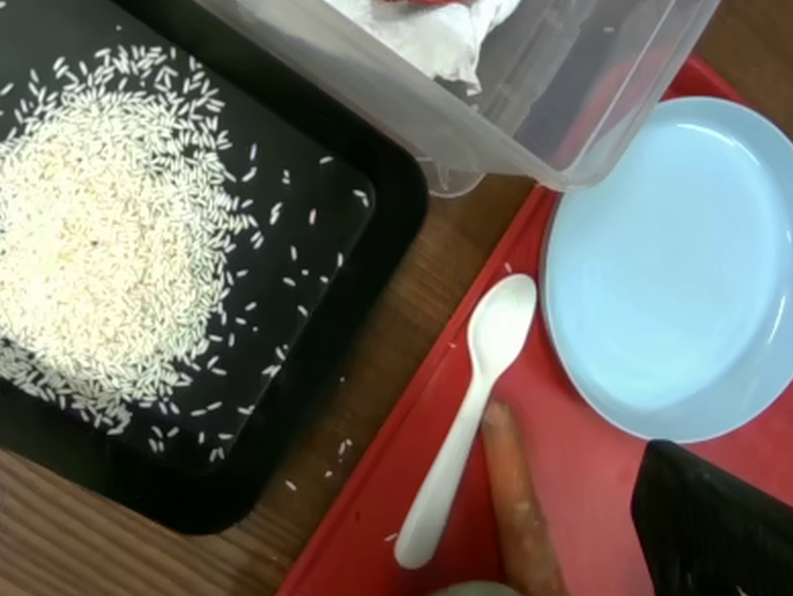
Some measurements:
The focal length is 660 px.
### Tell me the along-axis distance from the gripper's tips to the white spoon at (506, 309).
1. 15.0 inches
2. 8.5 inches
2

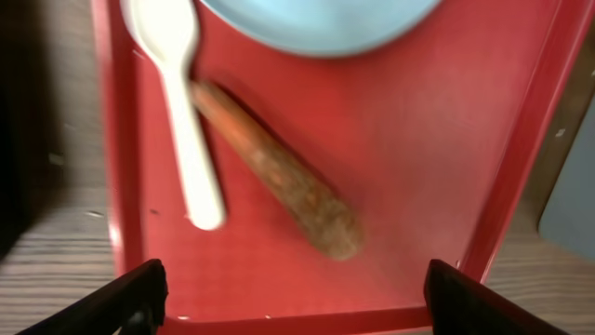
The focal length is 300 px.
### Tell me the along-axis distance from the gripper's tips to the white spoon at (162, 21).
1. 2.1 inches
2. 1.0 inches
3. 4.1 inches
3

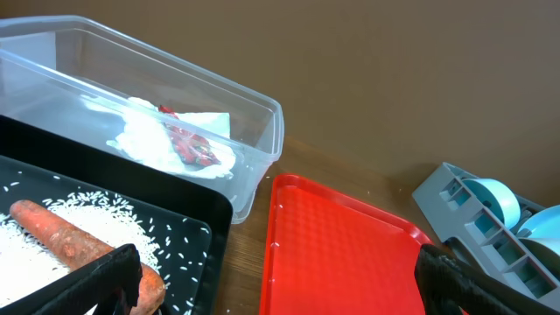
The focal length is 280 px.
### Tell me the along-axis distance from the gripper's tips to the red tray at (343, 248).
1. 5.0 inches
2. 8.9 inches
2

